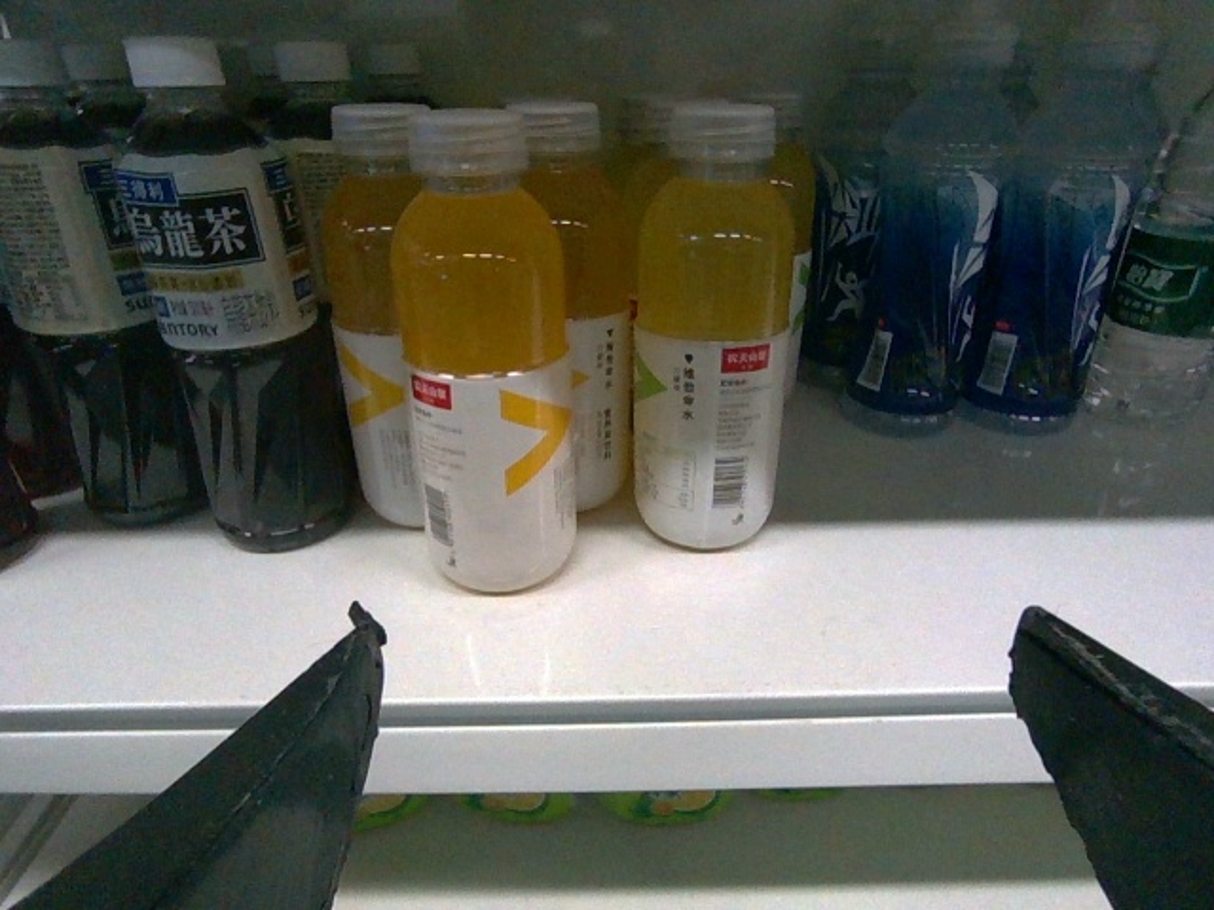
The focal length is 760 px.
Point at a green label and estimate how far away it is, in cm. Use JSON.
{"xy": [1161, 294], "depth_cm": 43.1}
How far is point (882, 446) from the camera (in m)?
0.443
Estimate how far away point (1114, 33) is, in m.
0.388
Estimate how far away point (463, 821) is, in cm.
51.0
